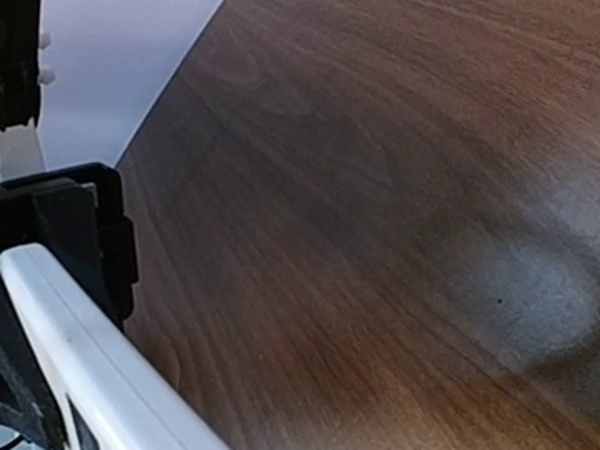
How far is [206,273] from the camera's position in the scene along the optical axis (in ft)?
1.212

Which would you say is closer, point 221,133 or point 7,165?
point 7,165

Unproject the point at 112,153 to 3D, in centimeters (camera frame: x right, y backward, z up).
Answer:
(-20.9, -60.5, 8.2)

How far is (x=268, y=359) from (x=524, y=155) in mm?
167

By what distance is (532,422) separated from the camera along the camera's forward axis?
18.3 cm

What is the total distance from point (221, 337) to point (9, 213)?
19.5 centimetres

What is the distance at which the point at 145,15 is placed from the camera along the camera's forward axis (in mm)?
543

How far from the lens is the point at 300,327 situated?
287 millimetres

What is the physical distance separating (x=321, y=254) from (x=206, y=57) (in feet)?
0.958

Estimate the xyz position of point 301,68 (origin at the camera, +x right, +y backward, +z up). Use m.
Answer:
(0.002, -0.384, 0.109)

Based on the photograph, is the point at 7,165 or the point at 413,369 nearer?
the point at 7,165

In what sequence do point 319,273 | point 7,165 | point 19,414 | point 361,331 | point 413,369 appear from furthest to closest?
point 319,273
point 361,331
point 413,369
point 7,165
point 19,414

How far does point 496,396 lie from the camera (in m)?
0.198

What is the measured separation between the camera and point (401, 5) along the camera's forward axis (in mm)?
330

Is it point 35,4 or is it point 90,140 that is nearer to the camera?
point 35,4

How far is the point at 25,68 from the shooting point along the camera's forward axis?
14.5 centimetres

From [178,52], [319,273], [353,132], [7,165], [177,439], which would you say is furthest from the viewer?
[178,52]

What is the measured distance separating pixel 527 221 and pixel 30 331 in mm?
186

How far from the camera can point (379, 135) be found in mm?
300

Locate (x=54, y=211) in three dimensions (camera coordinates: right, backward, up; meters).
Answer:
(-0.074, -0.159, 0.005)

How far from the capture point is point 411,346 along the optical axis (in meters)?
0.236

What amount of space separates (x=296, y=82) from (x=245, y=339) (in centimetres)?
17.8

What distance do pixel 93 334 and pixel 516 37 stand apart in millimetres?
240
